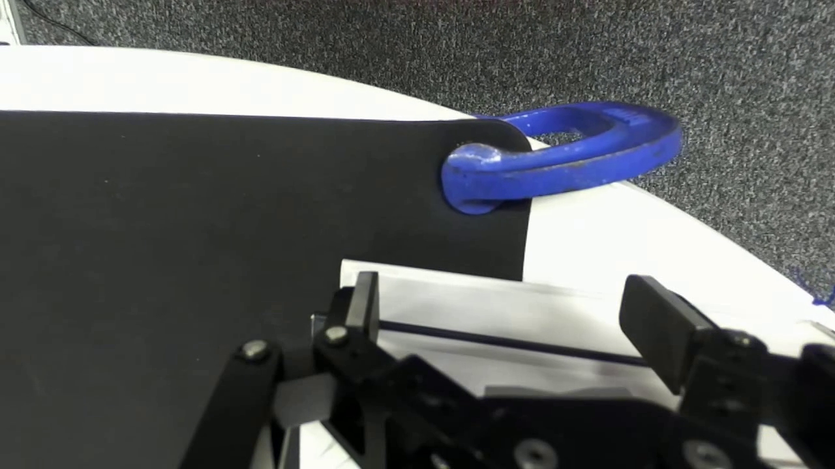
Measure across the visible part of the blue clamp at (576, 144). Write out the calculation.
Real size ≈ 9.4 cm
Endpoints: (442, 177), (677, 120)
Apparent size = √((677 - 442)² + (177 - 120)²) = 242 px
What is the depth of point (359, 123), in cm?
17.8
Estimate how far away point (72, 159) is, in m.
0.20
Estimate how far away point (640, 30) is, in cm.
79.6
